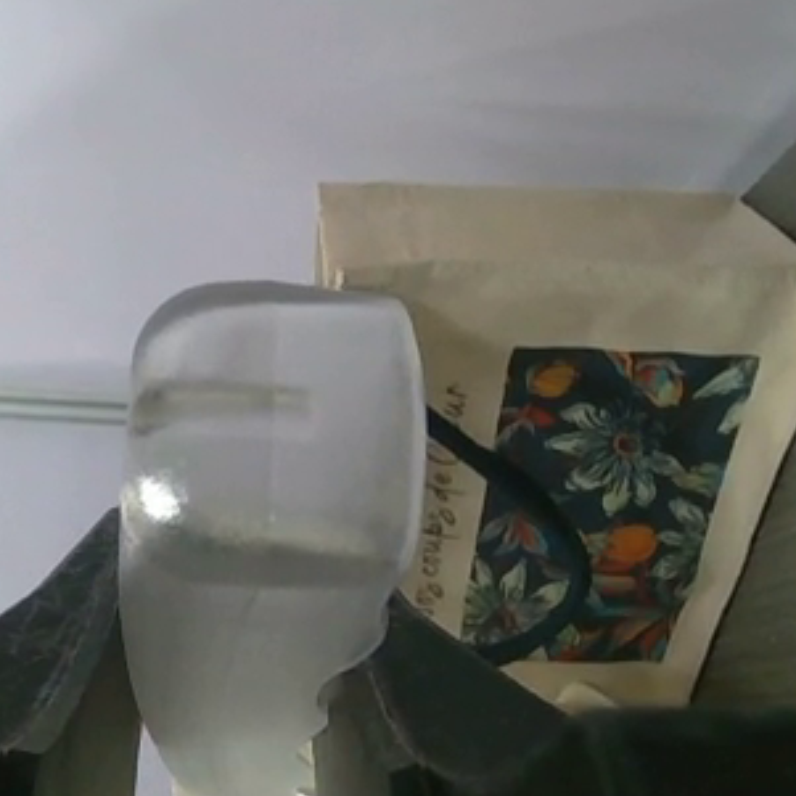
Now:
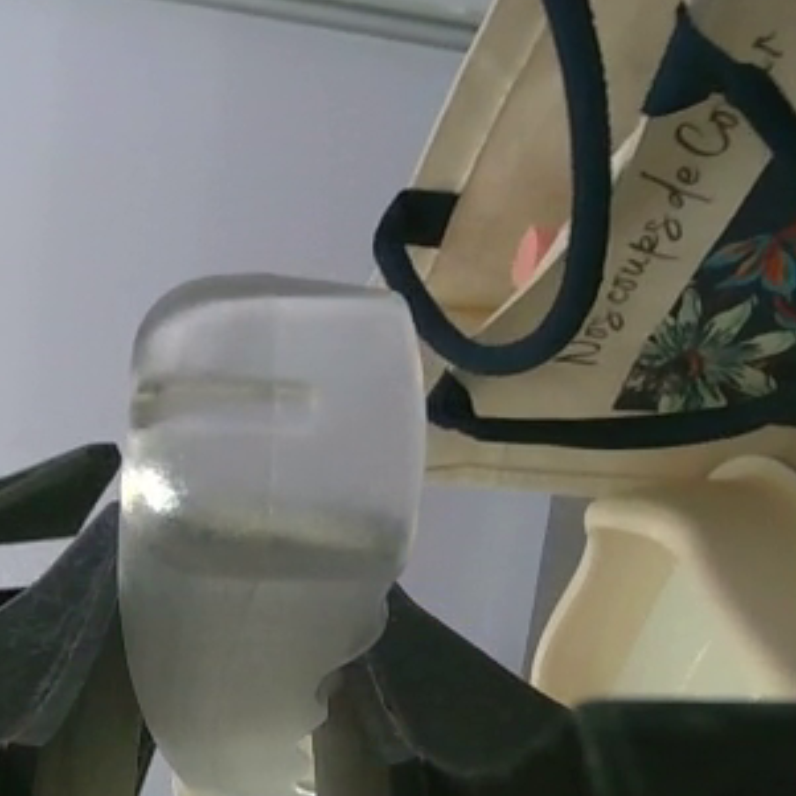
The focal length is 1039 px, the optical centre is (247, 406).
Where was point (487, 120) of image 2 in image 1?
hidden
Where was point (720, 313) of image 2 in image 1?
[505, 574]
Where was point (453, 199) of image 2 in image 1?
hidden
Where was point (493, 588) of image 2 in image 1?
out of view
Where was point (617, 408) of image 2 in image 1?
hidden
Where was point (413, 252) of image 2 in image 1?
hidden
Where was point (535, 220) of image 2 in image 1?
hidden
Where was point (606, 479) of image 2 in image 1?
hidden
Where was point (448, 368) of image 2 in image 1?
hidden
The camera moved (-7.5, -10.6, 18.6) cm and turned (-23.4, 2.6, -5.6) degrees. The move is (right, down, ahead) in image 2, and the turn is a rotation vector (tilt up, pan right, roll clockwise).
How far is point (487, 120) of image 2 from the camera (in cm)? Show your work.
In image 1: hidden, so can't triangulate
Depth ~ 47.1 cm
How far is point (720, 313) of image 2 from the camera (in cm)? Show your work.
In image 1: (505, 574)
Lens distortion: small
Corrected for the turn = (505, 574) rotated by (23.4, -2.6, 5.6) degrees = (462, 167)
Parallax in x = 462 - 720 = -258 px
Pixels from centre = 462 - 247 = 215 px
Depth = (focal length * move right - pixels from centre * move ahead) / parallax = (1039 * (-7.5) - 215 * 18.6) / (-258) = (-7792.5 - 3999) / (-258) = -11791.5 / (-258) = 45.7 cm
